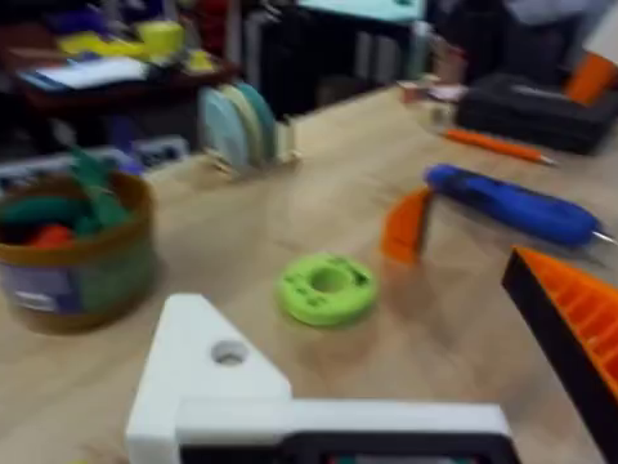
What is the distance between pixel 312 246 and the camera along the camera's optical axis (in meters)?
0.518

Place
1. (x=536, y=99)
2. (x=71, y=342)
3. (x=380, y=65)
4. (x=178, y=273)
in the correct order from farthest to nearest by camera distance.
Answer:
(x=380, y=65) > (x=536, y=99) > (x=178, y=273) > (x=71, y=342)

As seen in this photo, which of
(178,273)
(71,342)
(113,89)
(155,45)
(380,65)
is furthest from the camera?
(380,65)

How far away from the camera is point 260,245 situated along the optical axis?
0.520 m

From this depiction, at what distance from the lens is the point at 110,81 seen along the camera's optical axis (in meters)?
1.405

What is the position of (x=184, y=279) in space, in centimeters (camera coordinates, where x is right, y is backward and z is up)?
(-12.5, -46.7, -4.7)

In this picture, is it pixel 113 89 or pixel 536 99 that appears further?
pixel 113 89

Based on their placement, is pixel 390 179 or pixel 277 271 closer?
pixel 277 271

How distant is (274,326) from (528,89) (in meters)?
0.651

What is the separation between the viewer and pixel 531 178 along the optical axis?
66.3 cm

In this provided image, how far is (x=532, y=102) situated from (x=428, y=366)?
0.557 meters

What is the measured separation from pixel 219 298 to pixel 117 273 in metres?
0.099

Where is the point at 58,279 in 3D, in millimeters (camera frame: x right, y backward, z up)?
(-195, -358, -37)

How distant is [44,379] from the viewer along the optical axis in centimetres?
35.8

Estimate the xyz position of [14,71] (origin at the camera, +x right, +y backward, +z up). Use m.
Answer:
(-0.965, -1.503, 0.526)

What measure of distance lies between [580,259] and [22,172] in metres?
1.440

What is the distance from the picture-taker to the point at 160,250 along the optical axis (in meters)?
0.509

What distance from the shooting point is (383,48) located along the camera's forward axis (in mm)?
2638

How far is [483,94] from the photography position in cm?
79.0

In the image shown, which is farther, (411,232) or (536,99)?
(536,99)

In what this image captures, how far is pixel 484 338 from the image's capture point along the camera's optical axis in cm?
40.5

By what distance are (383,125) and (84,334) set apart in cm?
61.1

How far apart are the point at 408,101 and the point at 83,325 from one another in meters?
0.764
